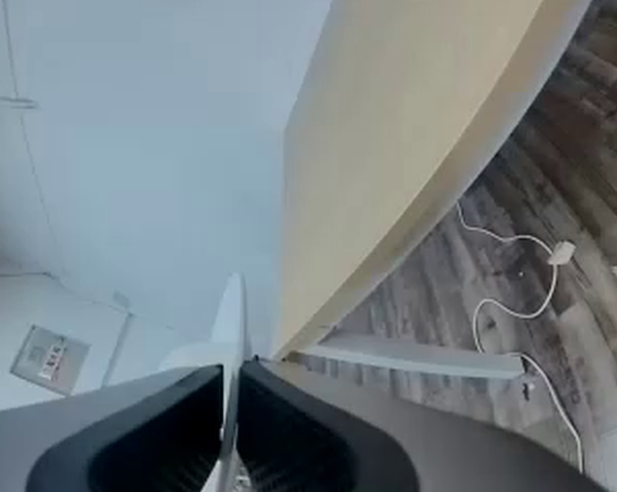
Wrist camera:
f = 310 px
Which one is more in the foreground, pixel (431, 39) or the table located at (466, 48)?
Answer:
The table located at (466, 48), by the look of it.
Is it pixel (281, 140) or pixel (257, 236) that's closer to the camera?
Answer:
Going with pixel (281, 140).
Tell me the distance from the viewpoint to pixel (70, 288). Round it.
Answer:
2.3 m or so.
